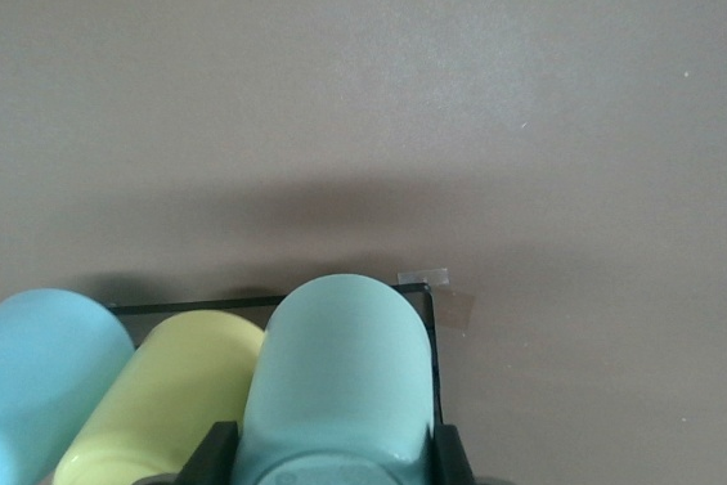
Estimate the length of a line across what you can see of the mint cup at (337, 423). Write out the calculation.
Real size ≈ 5.6 cm
Edges: (242, 423), (434, 423)
Apparent size = 434 - 242 = 192 px
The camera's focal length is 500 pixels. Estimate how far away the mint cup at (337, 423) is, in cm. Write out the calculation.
Distance from the camera = focal length * real size / apparent size = 500 * 5.6 / 192 = 14.6 cm
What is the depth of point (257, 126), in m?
0.283
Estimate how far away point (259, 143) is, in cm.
28.6
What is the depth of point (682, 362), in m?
0.311
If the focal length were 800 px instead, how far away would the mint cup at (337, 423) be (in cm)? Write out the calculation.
Distance from the camera = focal length * real size / apparent size = 800 * 5.6 / 192 = 23.3 cm
